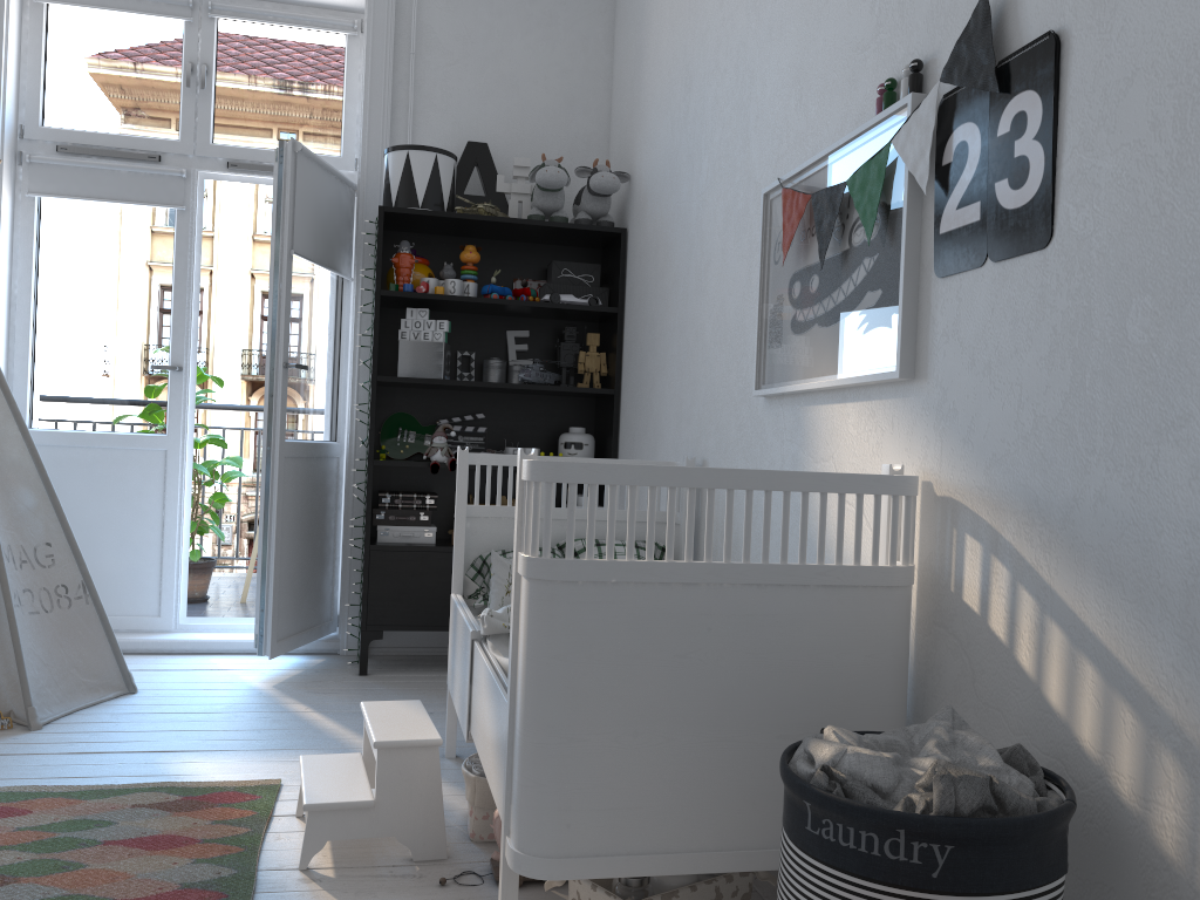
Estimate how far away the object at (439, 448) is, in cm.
375.3
